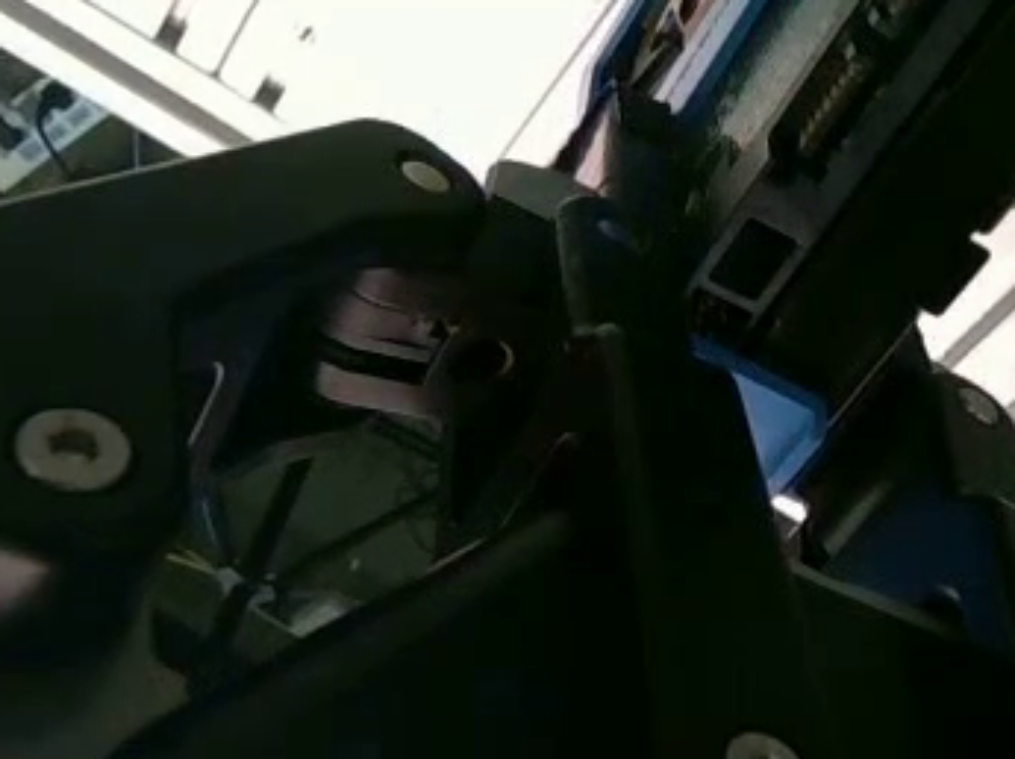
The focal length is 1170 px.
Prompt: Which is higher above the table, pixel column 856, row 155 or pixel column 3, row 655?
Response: pixel column 3, row 655

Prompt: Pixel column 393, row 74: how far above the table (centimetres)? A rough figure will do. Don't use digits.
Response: zero centimetres

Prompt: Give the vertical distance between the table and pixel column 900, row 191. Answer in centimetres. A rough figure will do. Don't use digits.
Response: twenty-nine centimetres

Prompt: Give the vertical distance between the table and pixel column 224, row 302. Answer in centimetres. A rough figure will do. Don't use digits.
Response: thirty-two centimetres

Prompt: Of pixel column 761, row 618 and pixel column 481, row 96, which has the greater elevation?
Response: pixel column 761, row 618

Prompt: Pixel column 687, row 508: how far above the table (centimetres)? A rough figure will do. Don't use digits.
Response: thirty-three centimetres

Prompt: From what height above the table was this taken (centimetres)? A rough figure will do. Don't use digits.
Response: forty centimetres

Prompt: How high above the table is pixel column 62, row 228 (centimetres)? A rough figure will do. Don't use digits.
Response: thirty-three centimetres

